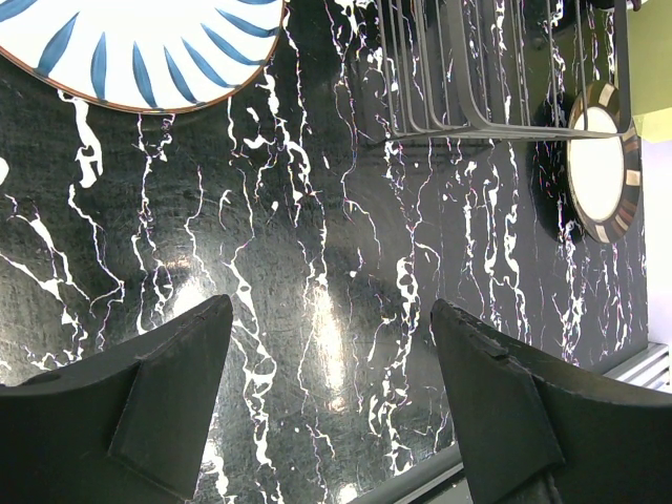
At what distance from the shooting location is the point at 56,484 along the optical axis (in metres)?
0.06

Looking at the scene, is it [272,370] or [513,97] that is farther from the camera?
[513,97]

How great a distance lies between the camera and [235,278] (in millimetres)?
293

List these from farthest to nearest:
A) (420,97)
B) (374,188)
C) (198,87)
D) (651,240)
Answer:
1. (651,240)
2. (420,97)
3. (374,188)
4. (198,87)

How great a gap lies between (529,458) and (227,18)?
30.5 centimetres

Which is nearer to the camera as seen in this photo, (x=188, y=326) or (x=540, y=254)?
(x=188, y=326)

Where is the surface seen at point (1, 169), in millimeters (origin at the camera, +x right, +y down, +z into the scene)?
(-181, -46, 218)

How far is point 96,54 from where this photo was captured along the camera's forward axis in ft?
0.77

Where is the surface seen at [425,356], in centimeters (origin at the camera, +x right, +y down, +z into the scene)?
(8.7, 9.9, 40.2)

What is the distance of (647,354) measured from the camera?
2.374 ft

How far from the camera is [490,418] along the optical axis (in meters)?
0.10

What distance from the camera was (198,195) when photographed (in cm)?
27.7

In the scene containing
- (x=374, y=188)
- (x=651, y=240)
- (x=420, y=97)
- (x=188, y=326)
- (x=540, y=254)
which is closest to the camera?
(x=188, y=326)

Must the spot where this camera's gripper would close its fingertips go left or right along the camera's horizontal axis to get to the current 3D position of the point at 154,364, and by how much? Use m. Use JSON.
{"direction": "left", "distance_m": 0.037}

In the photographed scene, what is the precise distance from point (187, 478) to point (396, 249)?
29.5 cm

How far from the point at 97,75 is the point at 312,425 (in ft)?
0.94

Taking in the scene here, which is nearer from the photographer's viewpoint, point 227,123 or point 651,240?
point 227,123

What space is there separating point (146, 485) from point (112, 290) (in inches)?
7.63

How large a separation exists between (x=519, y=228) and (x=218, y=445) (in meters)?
0.40

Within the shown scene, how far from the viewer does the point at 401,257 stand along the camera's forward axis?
38.2 cm

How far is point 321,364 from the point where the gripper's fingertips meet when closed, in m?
0.20

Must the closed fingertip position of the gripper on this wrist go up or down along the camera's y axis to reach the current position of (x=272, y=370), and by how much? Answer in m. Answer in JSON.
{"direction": "down", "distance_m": 0.067}

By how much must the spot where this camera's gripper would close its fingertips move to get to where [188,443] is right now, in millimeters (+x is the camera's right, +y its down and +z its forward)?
(-37, 30, -43)

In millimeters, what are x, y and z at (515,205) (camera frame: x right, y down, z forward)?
(210, -60, 483)

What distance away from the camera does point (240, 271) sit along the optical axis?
0.967 ft

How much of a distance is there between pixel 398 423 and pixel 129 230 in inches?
11.24

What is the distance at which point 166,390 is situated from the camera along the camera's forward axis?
9.2 cm
